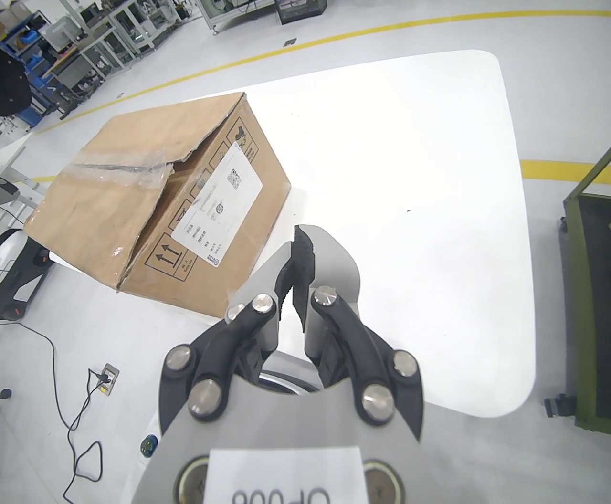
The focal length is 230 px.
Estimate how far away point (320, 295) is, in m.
0.085
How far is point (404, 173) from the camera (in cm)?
32.6
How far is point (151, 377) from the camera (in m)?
0.990
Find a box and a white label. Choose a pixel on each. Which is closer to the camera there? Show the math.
Box: pixel (113, 210), depth ≈ 23.0 cm
White label: pixel (211, 223), depth ≈ 25.4 cm
Depths: 23.0 < 25.4
Closer: box
